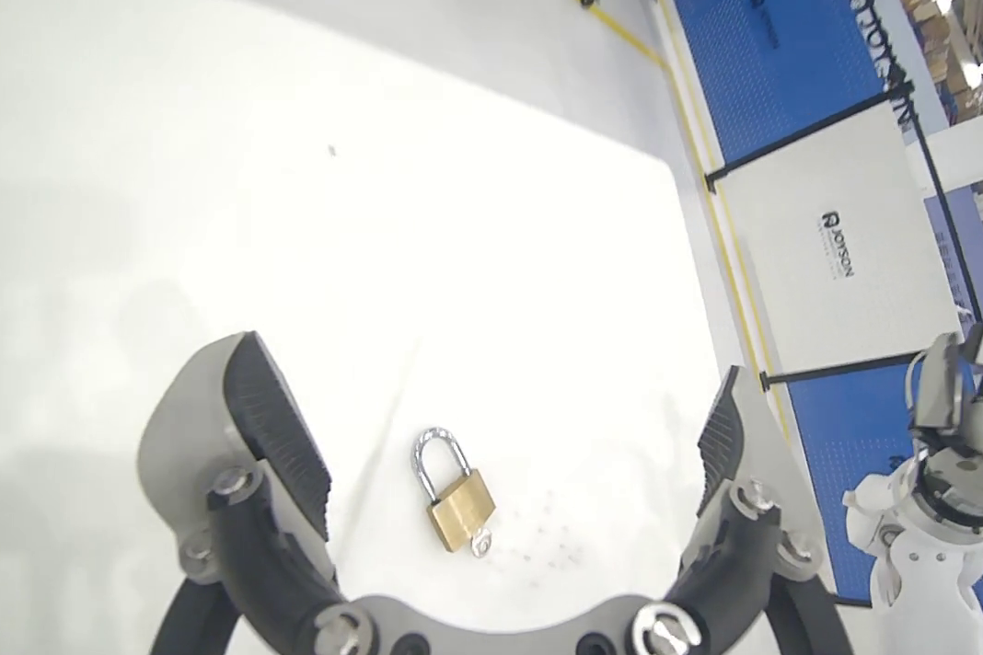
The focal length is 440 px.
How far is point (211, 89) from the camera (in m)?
0.23
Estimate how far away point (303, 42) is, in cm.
27.3
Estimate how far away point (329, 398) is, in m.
0.25
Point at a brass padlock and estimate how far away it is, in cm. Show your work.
Location: (459, 511)
Opposite edges: (428, 505), (481, 479)
Size in pixels = √((481 − 428)² + (505 − 479)²) = 59 px
Physical size ≈ 4.1 cm
Distance = focal length × physical size ÷ size in pixels = 440 × 4.1 ÷ 59 = 30.6 cm
